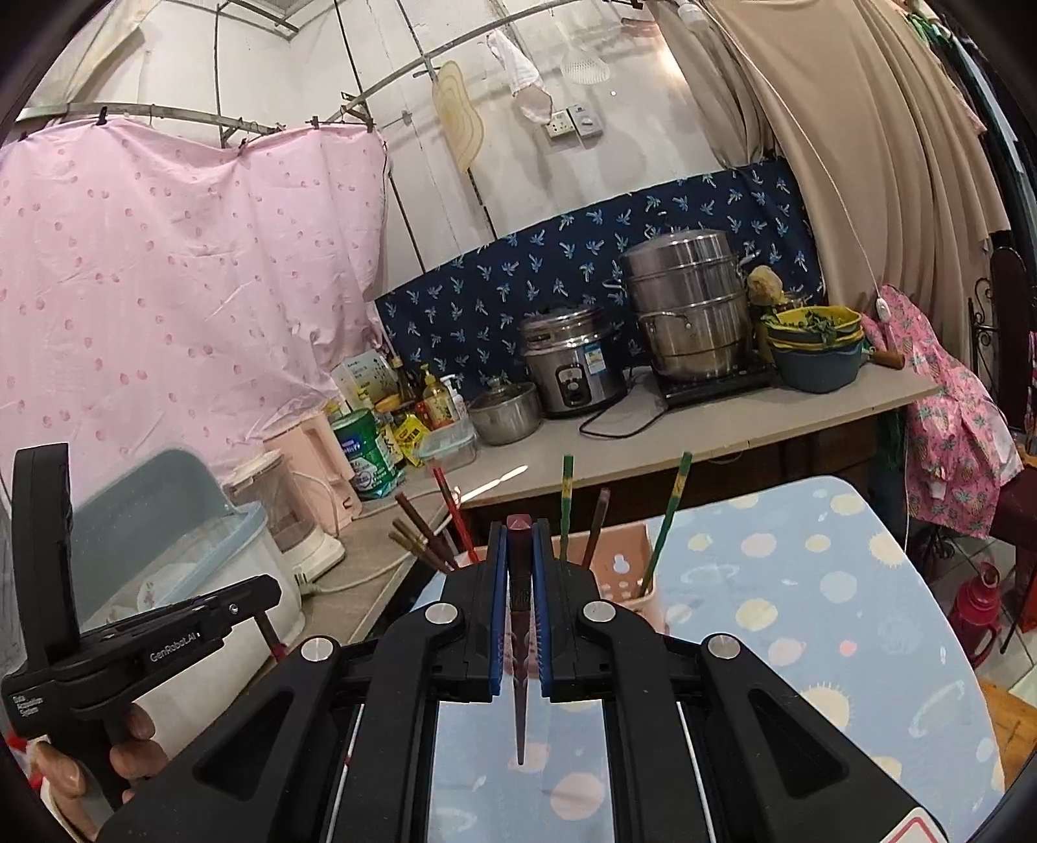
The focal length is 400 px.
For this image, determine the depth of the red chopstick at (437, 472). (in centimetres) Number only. 41.3
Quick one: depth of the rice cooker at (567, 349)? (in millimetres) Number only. 943
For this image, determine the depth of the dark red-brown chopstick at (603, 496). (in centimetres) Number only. 29.0
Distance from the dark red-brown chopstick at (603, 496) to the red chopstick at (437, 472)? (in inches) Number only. 7.5
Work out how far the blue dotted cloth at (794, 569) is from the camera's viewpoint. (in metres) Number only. 0.369
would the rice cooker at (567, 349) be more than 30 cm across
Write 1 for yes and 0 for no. 0
